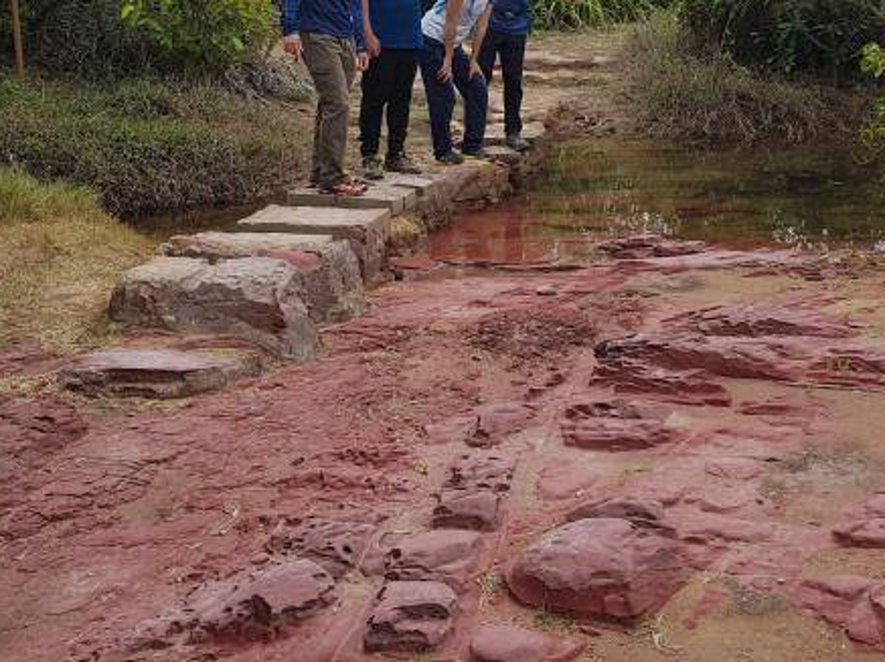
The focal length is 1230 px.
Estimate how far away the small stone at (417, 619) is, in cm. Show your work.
Edge pixels: (369, 613), (457, 613)
Physical size ~ 20.0 cm
Apparent size = 457 - 369 = 88 px
Depth = focal length * physical size / apparent size = 1230 * 20.0 / 88 = 279.5 cm
